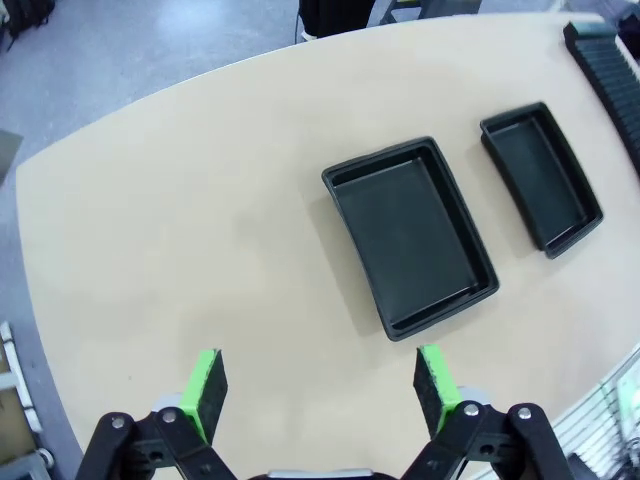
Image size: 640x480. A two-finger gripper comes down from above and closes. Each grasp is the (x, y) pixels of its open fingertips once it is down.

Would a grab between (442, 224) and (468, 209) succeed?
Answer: Yes

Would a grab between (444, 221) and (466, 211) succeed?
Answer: Yes

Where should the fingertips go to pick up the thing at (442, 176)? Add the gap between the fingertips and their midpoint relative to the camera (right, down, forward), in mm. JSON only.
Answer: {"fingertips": [[358, 304], [381, 283]], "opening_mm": 32, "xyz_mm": [52, 52, 371]}

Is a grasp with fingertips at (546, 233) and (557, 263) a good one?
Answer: Yes

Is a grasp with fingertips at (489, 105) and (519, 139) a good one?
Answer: Yes

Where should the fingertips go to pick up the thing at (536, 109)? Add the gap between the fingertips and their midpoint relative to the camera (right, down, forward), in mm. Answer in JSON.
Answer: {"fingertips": [[559, 229], [569, 251]], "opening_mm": 32, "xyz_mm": [323, -5, 401]}

